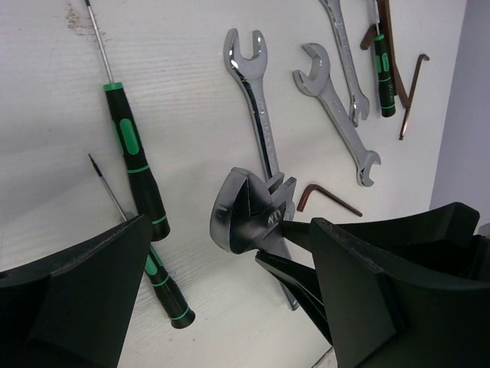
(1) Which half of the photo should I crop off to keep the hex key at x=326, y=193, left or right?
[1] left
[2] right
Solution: 1
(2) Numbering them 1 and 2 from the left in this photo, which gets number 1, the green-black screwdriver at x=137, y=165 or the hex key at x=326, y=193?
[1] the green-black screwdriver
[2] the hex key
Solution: 1
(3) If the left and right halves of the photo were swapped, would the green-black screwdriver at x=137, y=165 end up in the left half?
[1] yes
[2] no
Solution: 2
